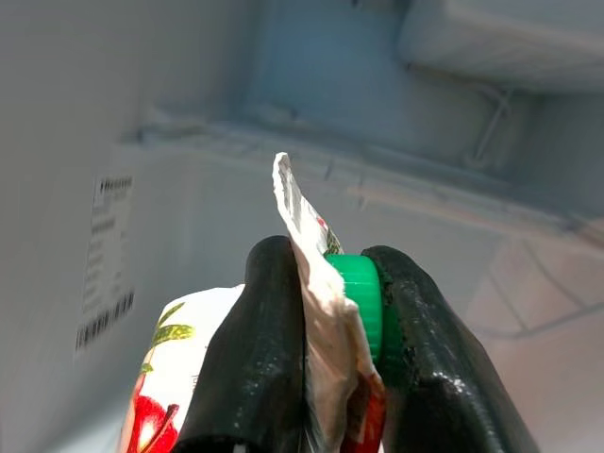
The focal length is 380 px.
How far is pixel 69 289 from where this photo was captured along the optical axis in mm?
206

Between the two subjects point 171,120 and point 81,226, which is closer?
point 81,226

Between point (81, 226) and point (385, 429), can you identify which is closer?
point (385, 429)

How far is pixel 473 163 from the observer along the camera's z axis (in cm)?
42.8

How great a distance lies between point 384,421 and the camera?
0.06 metres

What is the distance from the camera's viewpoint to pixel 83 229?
0.20 metres

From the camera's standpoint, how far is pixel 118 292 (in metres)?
0.26

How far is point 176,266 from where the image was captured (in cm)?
33.7

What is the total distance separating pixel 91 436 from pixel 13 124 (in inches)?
7.50

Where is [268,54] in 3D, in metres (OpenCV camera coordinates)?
(-0.037, -0.189, 0.431)

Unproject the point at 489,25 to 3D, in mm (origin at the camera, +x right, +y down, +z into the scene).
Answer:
(107, -112, 217)

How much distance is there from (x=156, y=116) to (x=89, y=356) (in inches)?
6.24

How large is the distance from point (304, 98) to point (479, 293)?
0.28 metres

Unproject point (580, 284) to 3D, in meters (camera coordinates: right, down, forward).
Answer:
(0.207, 0.047, 0.281)

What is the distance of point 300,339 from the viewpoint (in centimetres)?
6.2

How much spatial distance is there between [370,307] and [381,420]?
19mm

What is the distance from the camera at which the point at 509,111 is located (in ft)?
1.33

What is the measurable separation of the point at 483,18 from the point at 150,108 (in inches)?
7.86

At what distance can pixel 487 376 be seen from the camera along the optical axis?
0.06m

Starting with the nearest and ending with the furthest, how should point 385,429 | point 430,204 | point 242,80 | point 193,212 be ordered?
point 385,429 → point 430,204 → point 193,212 → point 242,80

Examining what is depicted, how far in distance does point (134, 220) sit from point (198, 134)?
0.08m

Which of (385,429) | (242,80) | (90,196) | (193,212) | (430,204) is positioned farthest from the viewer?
(242,80)
